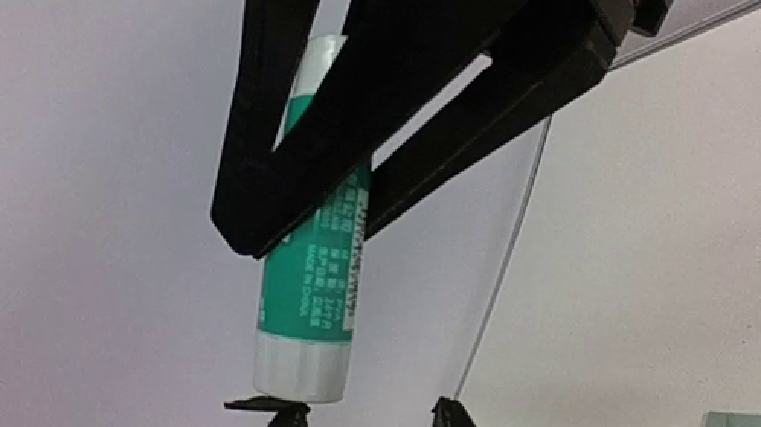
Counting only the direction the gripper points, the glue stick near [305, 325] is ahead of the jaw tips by 0.007 metres.
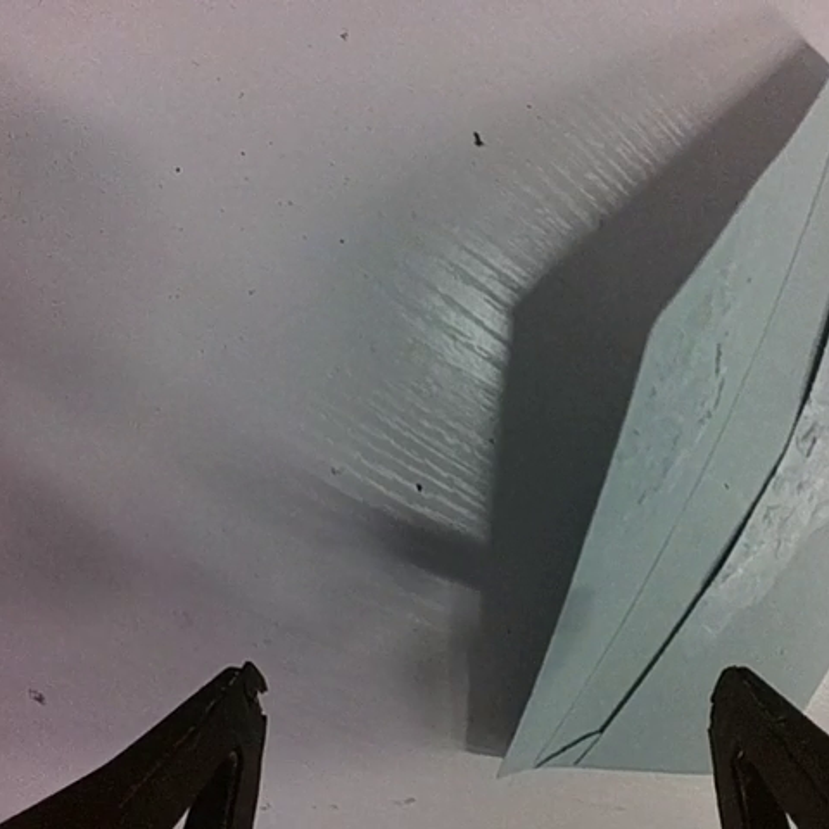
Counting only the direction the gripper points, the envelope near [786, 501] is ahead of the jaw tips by 0.067 metres.
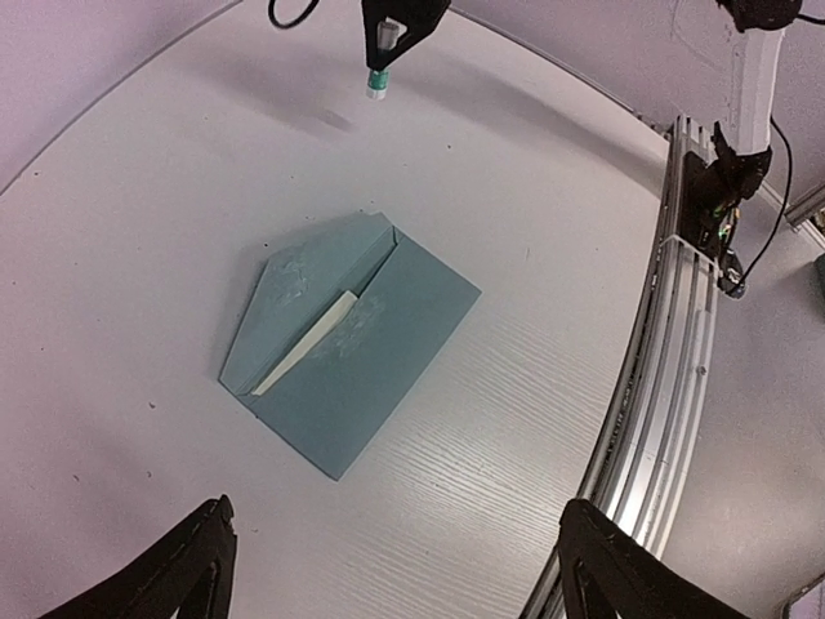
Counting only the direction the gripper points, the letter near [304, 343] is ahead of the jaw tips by 0.257 metres.
